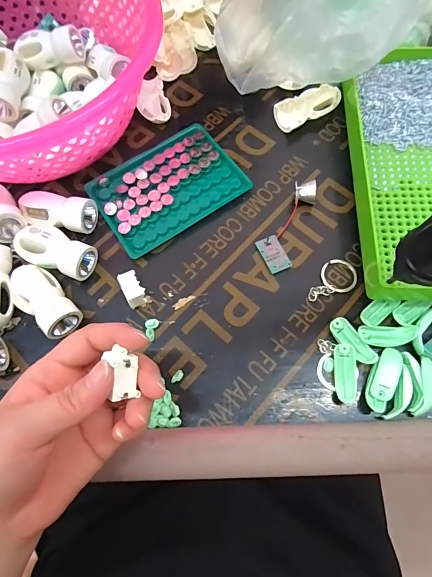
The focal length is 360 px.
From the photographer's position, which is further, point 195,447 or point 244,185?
point 244,185

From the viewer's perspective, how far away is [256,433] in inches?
9.92

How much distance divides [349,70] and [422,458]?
30.2 centimetres

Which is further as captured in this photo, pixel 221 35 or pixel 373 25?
pixel 221 35

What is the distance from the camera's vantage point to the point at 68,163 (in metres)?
0.303

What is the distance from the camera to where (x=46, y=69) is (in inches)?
14.18

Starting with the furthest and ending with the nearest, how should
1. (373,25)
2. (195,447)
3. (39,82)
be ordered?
(39,82) → (373,25) → (195,447)

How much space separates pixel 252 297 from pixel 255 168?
13.0 cm

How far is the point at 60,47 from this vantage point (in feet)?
1.113

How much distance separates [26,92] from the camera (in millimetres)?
340

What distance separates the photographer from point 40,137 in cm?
25.8

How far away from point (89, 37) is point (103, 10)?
2.9 cm

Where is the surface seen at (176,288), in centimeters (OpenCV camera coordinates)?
(-3.3, 0.0, 30.4)

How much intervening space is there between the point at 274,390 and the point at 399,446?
0.090 metres

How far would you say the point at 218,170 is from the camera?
1.111ft

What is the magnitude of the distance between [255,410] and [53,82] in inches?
14.37

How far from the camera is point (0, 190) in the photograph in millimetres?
316

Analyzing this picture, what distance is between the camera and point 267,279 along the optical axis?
304 millimetres

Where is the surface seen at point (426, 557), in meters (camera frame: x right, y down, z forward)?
(0.494, 0.631, 0.847)

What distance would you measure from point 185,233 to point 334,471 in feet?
0.717

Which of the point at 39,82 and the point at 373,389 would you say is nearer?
the point at 373,389

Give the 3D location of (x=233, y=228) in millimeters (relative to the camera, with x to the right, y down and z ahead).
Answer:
(16, -53, 323)

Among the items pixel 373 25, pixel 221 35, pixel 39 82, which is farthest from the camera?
pixel 39 82
